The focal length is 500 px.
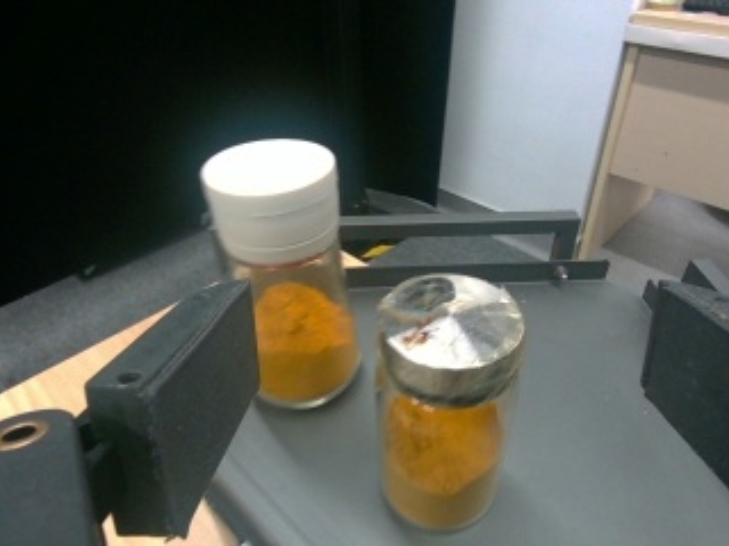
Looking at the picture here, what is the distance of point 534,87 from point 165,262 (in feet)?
4.41

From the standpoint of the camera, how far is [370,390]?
11.04 inches

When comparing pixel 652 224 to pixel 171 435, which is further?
pixel 652 224

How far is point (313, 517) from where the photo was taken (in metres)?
0.23

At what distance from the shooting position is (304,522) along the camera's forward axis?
0.22 metres

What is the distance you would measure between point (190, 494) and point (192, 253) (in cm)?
178.8

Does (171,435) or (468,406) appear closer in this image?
(171,435)

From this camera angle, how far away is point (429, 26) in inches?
60.69

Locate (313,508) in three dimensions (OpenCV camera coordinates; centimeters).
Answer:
(-2.3, 10.8, 22.9)

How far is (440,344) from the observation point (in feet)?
0.57

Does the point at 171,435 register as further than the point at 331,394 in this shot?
No

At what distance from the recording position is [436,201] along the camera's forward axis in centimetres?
192.7

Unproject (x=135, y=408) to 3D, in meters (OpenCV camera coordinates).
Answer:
(-0.029, 0.017, 0.065)

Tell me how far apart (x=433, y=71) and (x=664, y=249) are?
3.379ft

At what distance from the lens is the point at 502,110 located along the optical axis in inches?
64.84

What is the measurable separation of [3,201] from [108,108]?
33.8 centimetres

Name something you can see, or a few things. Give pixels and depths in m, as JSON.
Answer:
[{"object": "foil-sealed jar", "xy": [449, 399], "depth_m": 0.172}]

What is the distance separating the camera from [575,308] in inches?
13.00
